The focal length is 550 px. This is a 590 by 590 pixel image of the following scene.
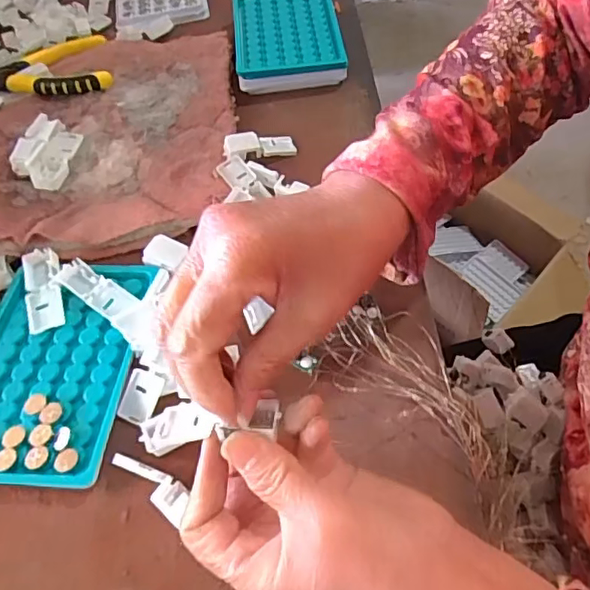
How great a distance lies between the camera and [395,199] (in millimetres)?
245

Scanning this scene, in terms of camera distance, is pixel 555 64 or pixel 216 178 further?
pixel 216 178

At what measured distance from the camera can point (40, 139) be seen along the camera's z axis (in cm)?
43.3

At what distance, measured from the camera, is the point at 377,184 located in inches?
9.70

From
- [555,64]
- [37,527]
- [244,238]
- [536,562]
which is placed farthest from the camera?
[536,562]

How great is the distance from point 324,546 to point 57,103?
1.378 ft

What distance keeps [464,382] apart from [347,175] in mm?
228

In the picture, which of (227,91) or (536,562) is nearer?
(536,562)

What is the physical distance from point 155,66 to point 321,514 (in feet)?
1.384

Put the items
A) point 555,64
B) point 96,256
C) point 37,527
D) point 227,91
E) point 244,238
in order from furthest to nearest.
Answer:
1. point 227,91
2. point 96,256
3. point 37,527
4. point 555,64
5. point 244,238

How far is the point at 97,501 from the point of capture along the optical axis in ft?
1.045

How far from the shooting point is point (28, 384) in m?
0.348

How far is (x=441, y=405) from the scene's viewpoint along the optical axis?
308 mm

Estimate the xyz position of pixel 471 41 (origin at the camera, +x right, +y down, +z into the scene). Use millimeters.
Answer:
(103, -147, 293)

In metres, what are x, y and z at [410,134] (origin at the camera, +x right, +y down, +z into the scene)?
(0.058, -0.080, 0.261)

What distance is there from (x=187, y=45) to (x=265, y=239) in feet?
1.232

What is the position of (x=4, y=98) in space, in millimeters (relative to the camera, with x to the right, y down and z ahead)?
(-247, -172, 486)

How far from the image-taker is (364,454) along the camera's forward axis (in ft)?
1.000

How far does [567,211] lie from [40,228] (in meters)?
1.295

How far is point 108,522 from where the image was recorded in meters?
0.312

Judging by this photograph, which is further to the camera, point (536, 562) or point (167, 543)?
point (536, 562)

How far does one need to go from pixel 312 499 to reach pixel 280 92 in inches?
14.05

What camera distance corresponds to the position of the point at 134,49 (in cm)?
51.1
